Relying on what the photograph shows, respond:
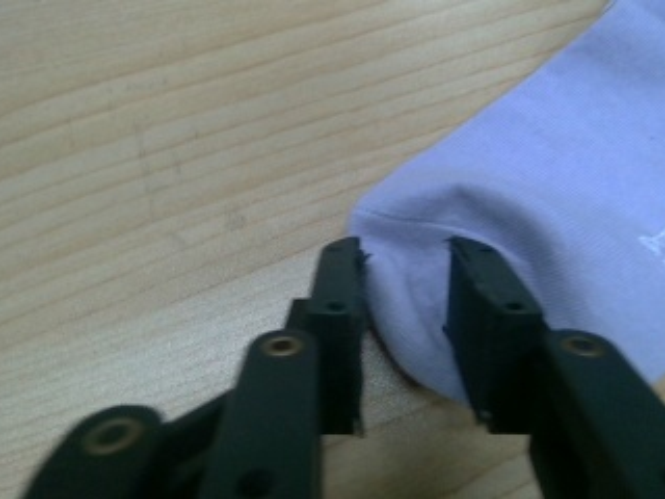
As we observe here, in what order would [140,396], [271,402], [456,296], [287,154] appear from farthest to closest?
[287,154] > [140,396] > [456,296] > [271,402]

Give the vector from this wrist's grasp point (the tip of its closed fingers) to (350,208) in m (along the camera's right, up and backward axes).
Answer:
(-0.012, 0.019, -0.011)

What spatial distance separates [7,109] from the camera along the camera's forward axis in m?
0.140

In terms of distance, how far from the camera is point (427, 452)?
0.103 meters

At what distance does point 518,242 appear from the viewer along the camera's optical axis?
9.7cm

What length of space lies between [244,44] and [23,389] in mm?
115

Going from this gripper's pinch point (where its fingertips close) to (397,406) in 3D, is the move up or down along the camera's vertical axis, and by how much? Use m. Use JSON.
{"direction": "down", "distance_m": 0.030}

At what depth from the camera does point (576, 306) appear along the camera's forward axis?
92mm

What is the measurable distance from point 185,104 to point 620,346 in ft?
0.432

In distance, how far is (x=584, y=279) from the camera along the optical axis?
9.3cm

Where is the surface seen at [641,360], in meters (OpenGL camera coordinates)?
(0.065, -0.023, -0.090)

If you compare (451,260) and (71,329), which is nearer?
(451,260)

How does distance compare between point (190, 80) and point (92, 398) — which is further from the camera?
point (190, 80)

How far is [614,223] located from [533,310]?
0.149 ft

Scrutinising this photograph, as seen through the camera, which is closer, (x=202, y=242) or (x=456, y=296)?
(x=456, y=296)

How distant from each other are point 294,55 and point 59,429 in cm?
12.1

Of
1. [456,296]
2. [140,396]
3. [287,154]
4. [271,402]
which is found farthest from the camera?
[287,154]

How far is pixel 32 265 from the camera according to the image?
123 mm

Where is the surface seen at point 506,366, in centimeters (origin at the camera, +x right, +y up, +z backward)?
(2.9, -1.9, -7.2)

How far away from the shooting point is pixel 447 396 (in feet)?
0.335

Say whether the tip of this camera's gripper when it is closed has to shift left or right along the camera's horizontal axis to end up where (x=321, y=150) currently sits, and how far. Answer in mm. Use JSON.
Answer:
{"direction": "left", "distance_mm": 20}

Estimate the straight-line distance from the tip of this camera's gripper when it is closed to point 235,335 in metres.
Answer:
0.043

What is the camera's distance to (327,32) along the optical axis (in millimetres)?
147

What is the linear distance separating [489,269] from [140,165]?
0.101 m

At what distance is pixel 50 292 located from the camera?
12.0 cm

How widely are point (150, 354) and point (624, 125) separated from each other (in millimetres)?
136

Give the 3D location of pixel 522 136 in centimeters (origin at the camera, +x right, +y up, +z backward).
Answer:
(5.0, 3.0, -11.5)
